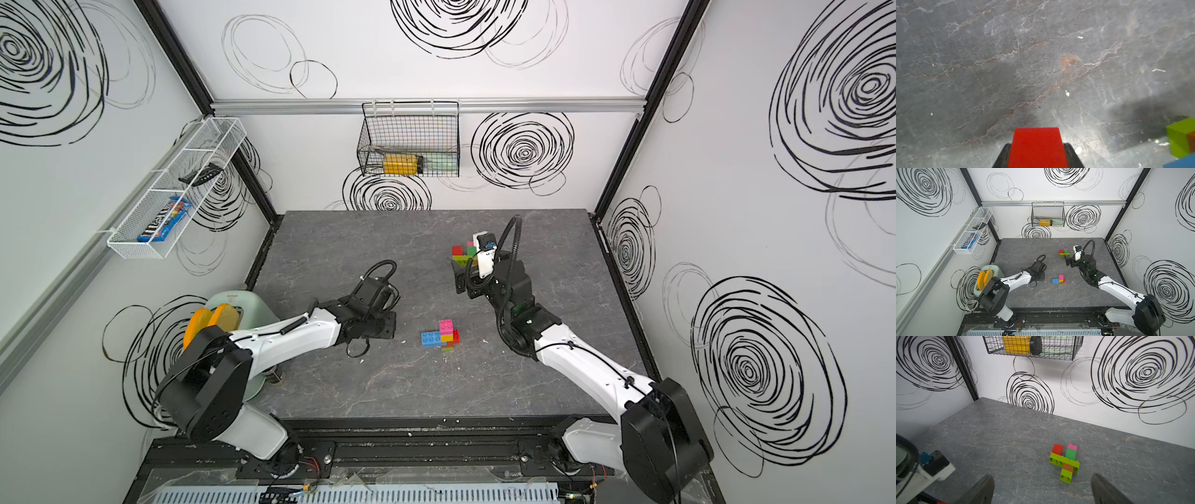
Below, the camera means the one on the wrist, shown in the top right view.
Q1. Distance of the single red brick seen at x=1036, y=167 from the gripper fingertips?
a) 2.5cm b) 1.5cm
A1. a) 2.5cm

